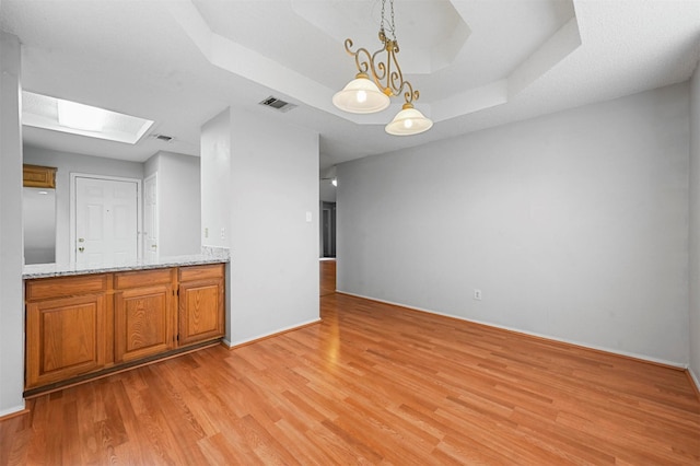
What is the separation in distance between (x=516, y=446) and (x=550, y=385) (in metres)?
0.92

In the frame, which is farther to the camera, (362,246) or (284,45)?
(362,246)

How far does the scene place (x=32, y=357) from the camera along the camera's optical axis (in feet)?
6.82

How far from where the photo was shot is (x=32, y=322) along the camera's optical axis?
6.81ft

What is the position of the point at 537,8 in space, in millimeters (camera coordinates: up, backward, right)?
(1506, -1962, 1257)

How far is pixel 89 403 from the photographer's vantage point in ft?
6.72

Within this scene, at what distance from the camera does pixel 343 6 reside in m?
2.09

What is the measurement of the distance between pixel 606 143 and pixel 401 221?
2544 millimetres

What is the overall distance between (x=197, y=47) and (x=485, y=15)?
6.57 ft

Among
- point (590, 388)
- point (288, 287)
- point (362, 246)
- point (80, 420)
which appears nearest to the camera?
point (80, 420)

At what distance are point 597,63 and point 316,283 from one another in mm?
3458

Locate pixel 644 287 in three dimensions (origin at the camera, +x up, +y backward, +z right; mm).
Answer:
(-500, -2701, 2720)

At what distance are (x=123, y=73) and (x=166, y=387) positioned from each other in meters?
2.56

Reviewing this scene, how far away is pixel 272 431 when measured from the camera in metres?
1.77

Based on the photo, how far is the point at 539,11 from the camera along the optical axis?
1987mm

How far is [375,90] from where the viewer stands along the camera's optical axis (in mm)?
1732

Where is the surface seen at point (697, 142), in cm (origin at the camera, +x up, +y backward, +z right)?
(68, -220, 261)

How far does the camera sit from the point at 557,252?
317 cm

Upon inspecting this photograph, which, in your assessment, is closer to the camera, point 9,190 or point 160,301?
point 9,190

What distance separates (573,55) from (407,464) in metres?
2.87

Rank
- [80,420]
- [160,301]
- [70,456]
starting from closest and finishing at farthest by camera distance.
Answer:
[70,456]
[80,420]
[160,301]

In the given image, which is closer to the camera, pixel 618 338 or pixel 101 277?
pixel 101 277

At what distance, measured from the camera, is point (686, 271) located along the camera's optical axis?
2525mm
